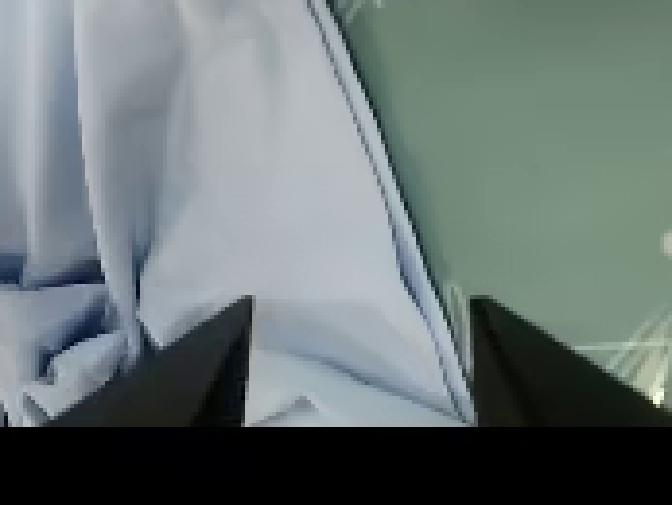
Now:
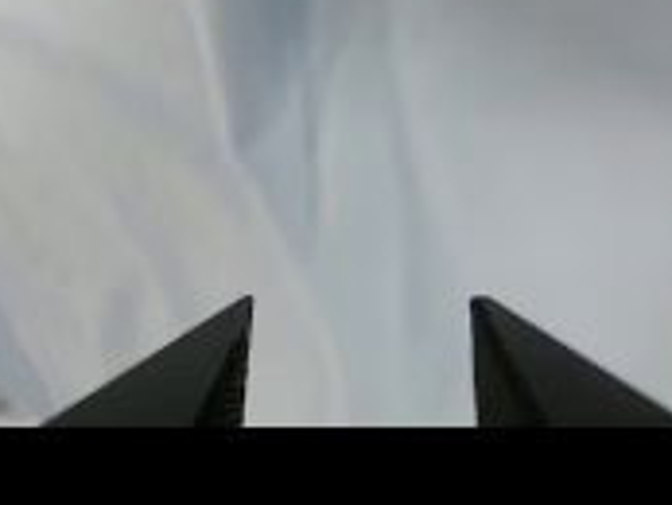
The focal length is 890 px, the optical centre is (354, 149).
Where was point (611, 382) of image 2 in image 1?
on the gripper
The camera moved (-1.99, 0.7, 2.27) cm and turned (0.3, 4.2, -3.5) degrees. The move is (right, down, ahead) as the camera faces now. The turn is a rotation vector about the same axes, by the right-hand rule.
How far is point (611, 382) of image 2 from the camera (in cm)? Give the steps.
In image 1: it moves with the camera, so can't triangulate
Estimated depth ≈ 14.7 cm
